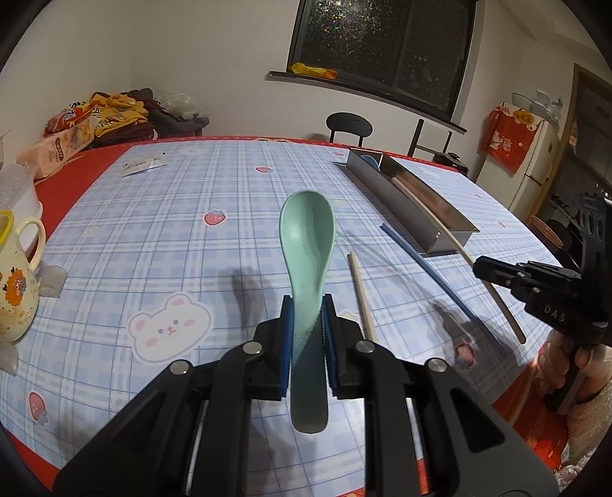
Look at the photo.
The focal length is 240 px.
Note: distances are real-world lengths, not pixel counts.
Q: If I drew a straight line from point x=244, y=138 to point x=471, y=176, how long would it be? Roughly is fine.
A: 2.21 meters
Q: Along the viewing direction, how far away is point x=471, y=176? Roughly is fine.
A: 1.80 meters
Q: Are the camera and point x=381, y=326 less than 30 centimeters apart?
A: yes
